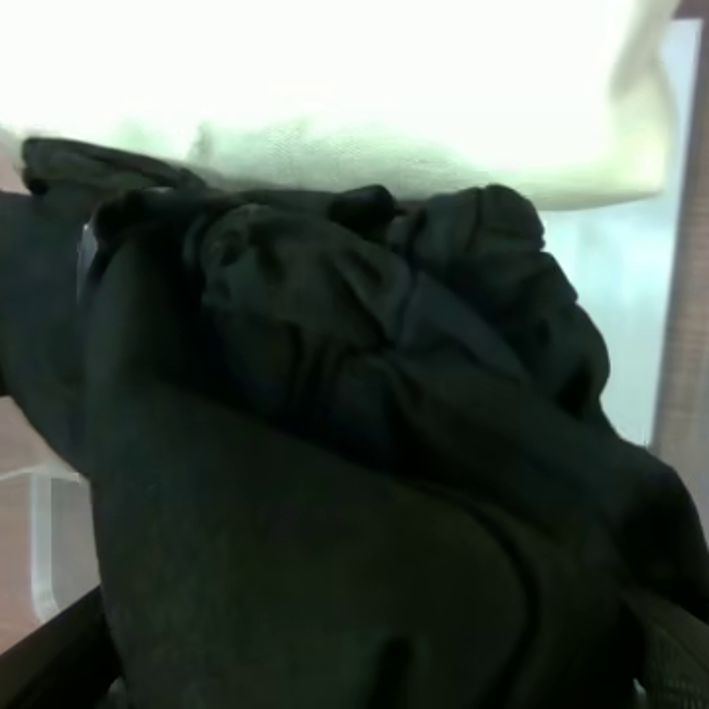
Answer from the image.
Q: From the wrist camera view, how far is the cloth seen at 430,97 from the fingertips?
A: 10.1 centimetres
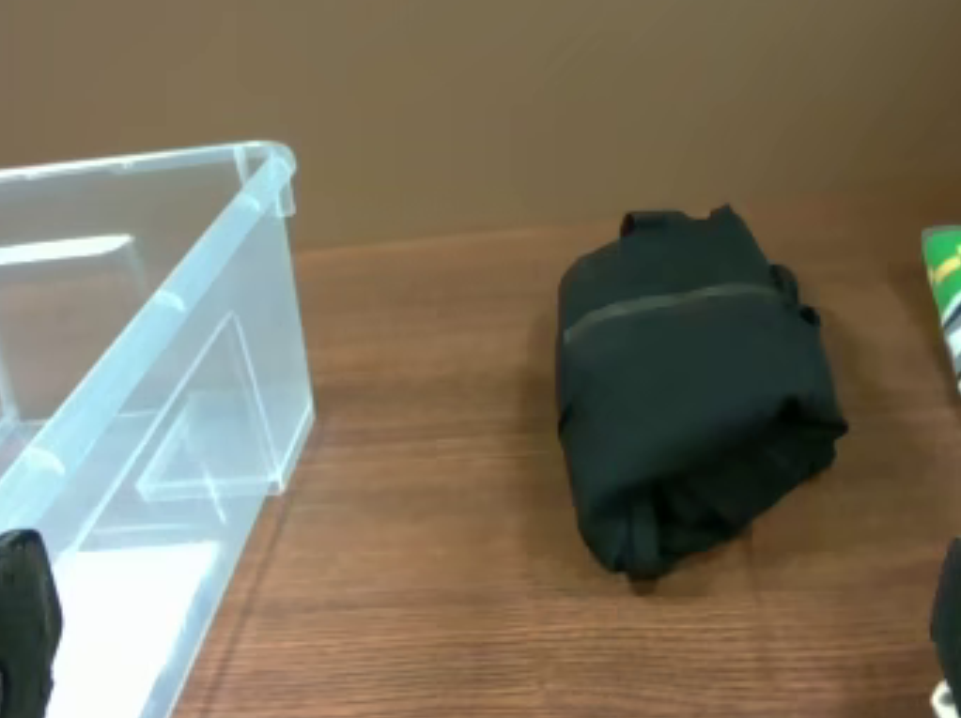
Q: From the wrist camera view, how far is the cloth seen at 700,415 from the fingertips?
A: 23.4 centimetres
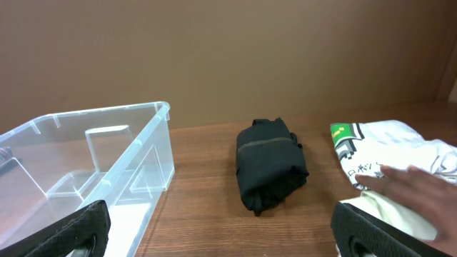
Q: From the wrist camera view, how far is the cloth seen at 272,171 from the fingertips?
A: 23.3 centimetres
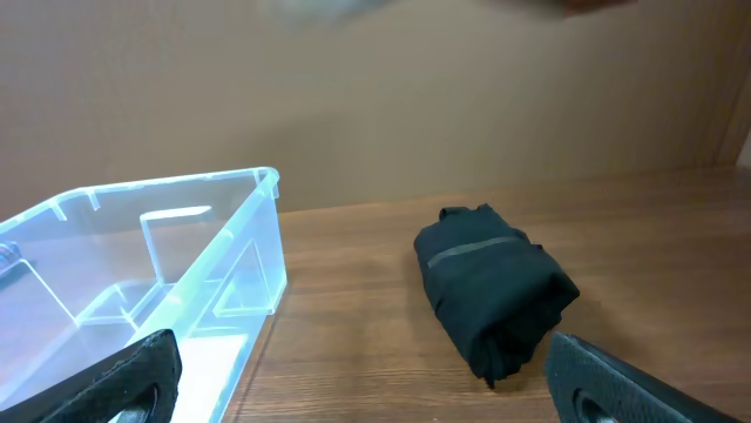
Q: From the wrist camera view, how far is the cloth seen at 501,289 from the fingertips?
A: 21.5 centimetres
